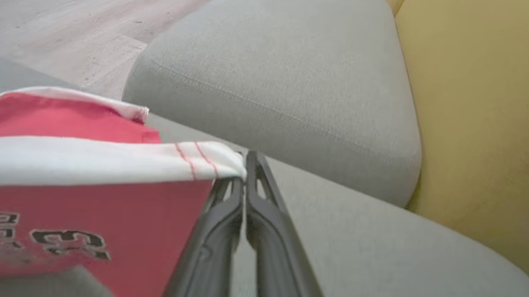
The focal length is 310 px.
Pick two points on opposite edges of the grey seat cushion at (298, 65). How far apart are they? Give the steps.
Real span ≈ 50.8 cm
Endpoints: (180, 21), (413, 109)
Span in the image = √((413 - 180)² + (109 - 21)²) = 249 px
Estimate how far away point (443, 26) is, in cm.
74.2
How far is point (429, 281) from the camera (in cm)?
29.2
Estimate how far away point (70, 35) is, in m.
1.134
